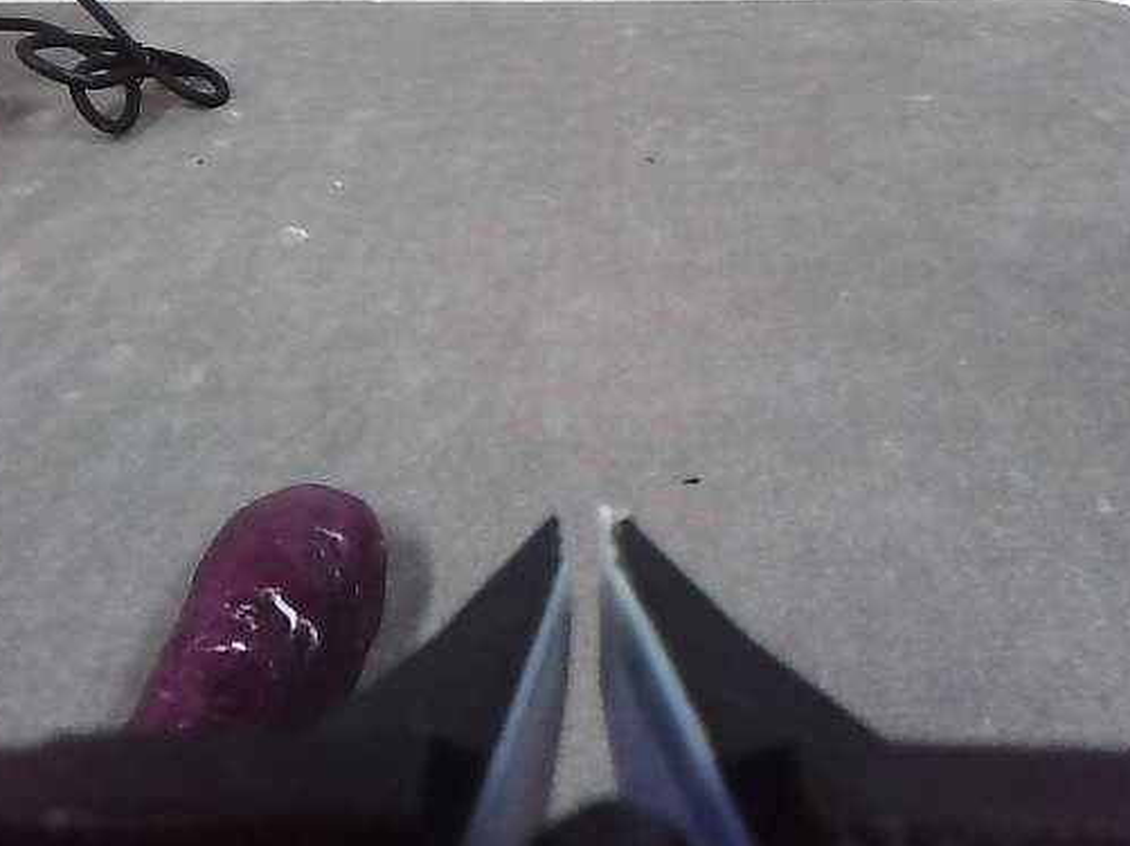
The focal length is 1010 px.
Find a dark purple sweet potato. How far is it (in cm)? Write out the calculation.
Pixel: (268, 604)
Endpoints: (190, 587), (362, 664)
Size in pixels = sqrt((362 - 190)^2 + (664 - 587)^2) = 188 px
Real size ≈ 4.3 cm
Distance = focal length * real size / size in pixels = 1010 * 4.3 / 188 = 23.1 cm
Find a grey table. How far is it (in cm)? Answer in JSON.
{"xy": [804, 237], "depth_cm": 45.0}
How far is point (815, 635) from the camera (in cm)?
26.8
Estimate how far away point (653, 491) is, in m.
0.31
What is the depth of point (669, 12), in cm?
73.6
